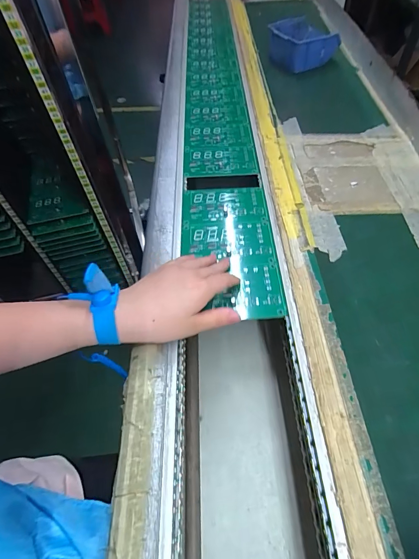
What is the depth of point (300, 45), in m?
0.77
